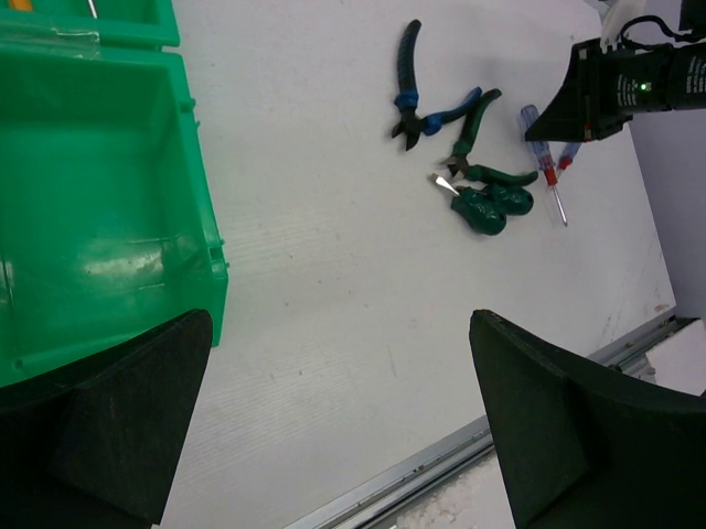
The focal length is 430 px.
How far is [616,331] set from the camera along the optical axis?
1.931 feet

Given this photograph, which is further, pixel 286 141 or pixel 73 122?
pixel 286 141

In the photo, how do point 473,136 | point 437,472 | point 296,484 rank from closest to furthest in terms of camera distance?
1. point 296,484
2. point 437,472
3. point 473,136

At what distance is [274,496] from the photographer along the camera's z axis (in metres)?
0.32

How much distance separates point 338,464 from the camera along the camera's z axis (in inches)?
13.81

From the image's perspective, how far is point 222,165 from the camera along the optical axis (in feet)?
1.11

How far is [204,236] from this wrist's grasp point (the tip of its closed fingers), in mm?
130

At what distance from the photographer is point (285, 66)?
1.243 ft

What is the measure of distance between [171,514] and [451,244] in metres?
0.34

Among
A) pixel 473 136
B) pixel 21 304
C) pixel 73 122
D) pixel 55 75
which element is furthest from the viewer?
pixel 473 136

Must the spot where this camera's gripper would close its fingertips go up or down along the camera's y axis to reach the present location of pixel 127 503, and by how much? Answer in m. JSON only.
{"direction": "down", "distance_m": 0.036}

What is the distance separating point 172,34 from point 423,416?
1.168 feet

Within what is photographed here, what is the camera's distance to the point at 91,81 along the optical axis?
243mm

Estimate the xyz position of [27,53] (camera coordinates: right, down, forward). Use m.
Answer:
(-0.165, -0.109, 0.214)

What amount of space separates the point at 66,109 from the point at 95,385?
25.1 cm

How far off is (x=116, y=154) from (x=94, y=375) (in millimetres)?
257

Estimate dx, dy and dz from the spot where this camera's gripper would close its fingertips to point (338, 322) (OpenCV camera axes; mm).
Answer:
(-10, 29, 220)

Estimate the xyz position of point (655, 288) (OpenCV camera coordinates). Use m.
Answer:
(0.466, 0.028, 0.662)

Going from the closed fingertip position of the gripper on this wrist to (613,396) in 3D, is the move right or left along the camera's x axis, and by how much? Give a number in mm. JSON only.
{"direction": "right", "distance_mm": 49}

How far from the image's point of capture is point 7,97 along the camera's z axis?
240mm

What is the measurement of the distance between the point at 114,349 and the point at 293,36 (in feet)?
1.20

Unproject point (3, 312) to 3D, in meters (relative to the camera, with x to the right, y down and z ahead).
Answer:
(-0.201, 0.024, 0.243)

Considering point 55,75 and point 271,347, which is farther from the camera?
point 271,347

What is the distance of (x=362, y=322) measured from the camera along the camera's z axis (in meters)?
0.38

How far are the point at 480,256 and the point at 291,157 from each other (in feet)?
0.76

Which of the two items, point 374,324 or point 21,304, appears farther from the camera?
point 374,324

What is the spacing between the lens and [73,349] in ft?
0.76
